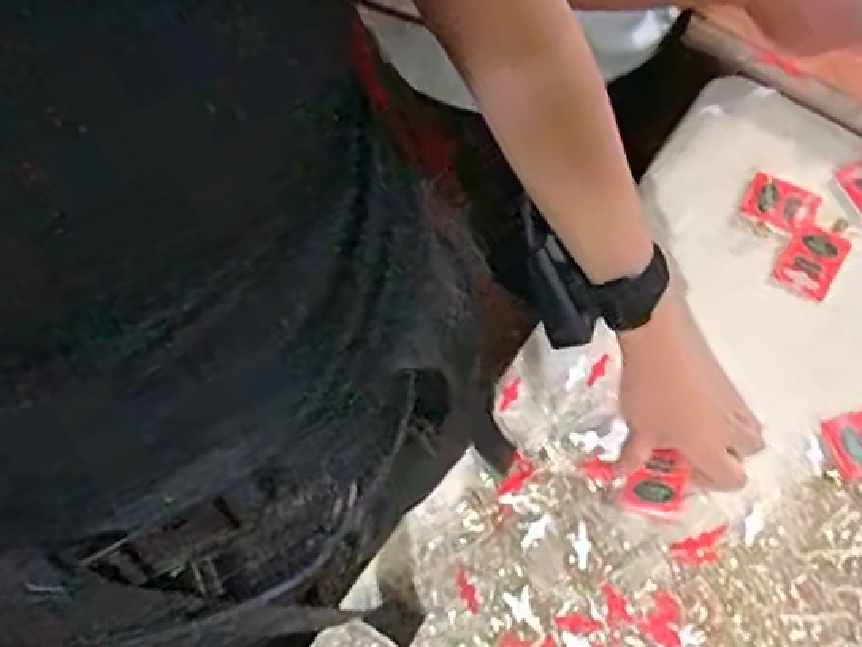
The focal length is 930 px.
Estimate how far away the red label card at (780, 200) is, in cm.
75.8
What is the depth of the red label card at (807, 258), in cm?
74.3
